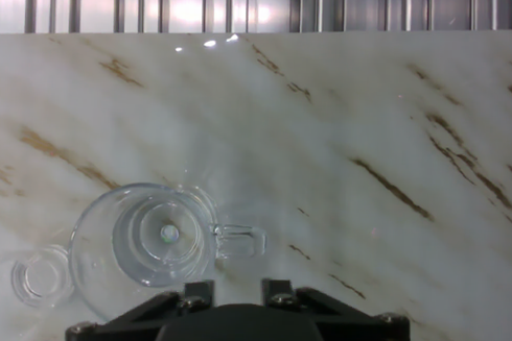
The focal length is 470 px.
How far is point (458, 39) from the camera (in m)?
0.434
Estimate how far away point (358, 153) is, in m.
0.429
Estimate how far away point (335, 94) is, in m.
0.431
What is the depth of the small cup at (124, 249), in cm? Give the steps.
Physical size ≈ 13.9 cm
Edges: (71, 272), (214, 211)
Apparent size = sqrt((214 - 71)^2 + (272 - 211)^2) = 155 px
Distance from the camera = focal length * physical size / apparent size = 470 * 13.9 / 155 = 42.1 cm
